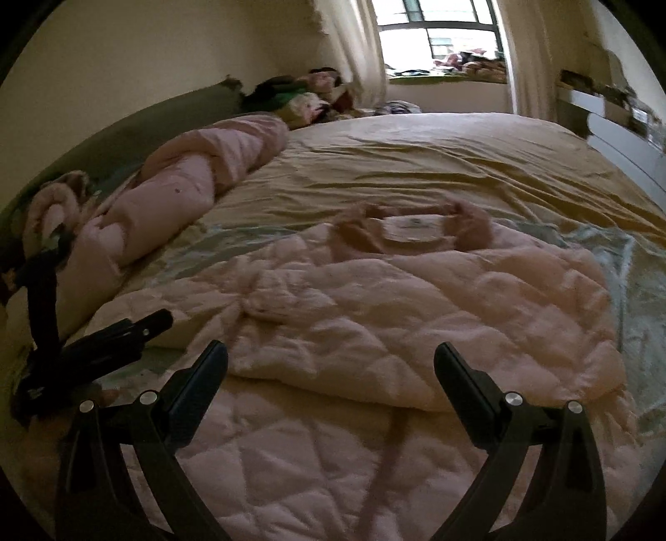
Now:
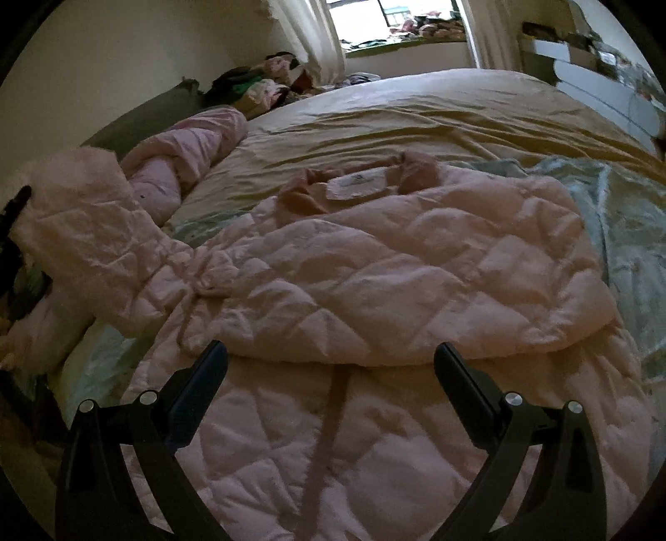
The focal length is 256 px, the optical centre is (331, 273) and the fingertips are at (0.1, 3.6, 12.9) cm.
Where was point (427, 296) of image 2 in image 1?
[485, 354]
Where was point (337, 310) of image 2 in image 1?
[407, 359]
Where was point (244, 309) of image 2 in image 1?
[305, 341]
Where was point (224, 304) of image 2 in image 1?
[280, 331]
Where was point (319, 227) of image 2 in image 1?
[385, 271]
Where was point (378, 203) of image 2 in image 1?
[443, 257]
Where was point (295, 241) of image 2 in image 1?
[360, 281]
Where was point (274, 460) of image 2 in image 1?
[330, 491]
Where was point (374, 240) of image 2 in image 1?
[440, 294]
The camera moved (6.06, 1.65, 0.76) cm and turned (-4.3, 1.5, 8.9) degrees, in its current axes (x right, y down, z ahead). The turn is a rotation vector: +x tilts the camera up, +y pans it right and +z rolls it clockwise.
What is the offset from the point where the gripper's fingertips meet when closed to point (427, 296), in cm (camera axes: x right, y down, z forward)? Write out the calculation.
Same point in image 1: (485, 354)
Lens distortion: too large to triangulate
Estimated depth ≈ 17.3 cm
Right of the camera ≈ 6.9 cm
Down from the camera ≈ 1.6 cm
Offset = (right, down, depth) - fingertips = (6.9, 1.6, 17.3) - (0.1, 3.6, 12.9) = (6.8, -2.0, 4.4) cm
Is that point where the fingertips would close? no
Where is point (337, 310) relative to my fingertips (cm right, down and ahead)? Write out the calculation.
Same point in image 1: (407, 359)
Lens distortion: too large to triangulate
Estimated depth ≈ 19.0 cm
Right of the camera = (x - centre x) × depth / focal length = (337 - 331) × 19.0 / 256 = 0.4 cm
Down from the camera = (y - centre y) × depth / focal length = (310 - 273) × 19.0 / 256 = 2.7 cm
Offset = (right, down, depth) - fingertips = (0.4, 2.7, 19.0) - (0.1, 3.6, 12.9) = (0.3, -0.9, 6.1) cm
Is that point where the fingertips would close? no
